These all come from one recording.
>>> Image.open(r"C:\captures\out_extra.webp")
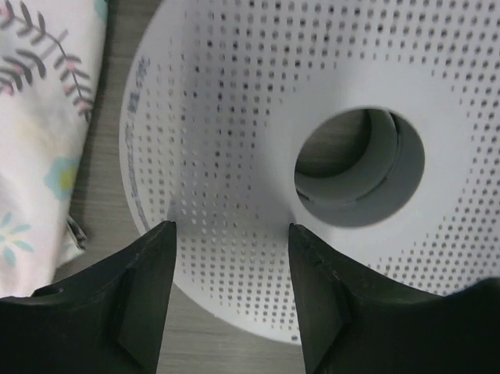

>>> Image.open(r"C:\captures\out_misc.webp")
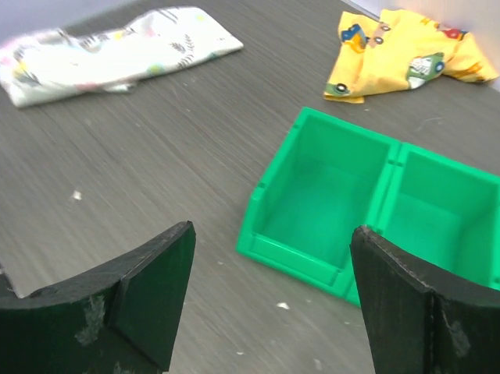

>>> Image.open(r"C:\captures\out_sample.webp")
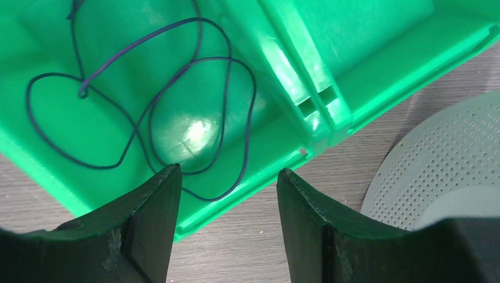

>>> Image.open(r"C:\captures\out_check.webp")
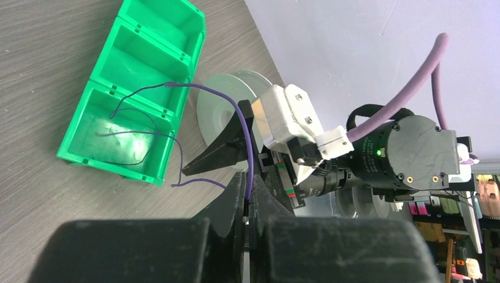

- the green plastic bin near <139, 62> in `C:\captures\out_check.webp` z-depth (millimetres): 507
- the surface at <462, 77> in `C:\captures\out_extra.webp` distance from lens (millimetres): 127
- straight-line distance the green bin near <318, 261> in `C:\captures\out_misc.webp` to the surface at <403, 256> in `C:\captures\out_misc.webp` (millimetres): 237
